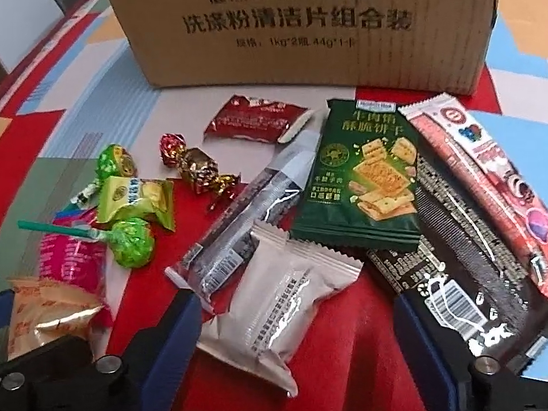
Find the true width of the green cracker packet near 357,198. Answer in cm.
4.6

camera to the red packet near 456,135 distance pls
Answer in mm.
161

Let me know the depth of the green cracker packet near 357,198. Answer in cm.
14.5

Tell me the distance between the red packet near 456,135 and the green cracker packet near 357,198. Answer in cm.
6.4

